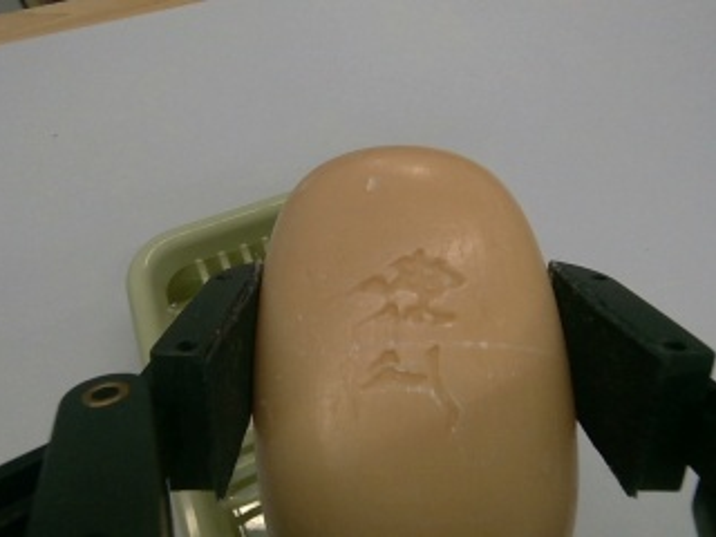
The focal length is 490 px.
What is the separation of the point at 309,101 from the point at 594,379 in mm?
222

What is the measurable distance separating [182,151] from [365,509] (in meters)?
0.22

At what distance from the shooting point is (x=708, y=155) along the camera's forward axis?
247mm

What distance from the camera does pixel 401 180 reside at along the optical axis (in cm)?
8.9

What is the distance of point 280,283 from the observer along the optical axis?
8.5cm

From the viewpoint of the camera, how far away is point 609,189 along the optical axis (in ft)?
0.77

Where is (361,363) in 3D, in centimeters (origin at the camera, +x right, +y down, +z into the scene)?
(0.0, 1.5, 7.4)

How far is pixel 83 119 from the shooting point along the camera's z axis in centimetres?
25.2

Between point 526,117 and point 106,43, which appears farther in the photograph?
point 106,43

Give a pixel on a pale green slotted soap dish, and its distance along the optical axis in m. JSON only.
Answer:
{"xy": [198, 262], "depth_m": 0.185}

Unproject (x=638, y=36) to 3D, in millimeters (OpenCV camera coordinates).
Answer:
(172, -142, 297)

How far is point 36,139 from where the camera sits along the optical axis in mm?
244

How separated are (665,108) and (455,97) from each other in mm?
115

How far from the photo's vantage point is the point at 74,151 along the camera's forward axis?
0.24 meters

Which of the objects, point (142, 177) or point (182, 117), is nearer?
point (142, 177)

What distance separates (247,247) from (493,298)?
12.9 centimetres

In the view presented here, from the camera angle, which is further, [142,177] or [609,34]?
[609,34]

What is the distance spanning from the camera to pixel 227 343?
0.242ft
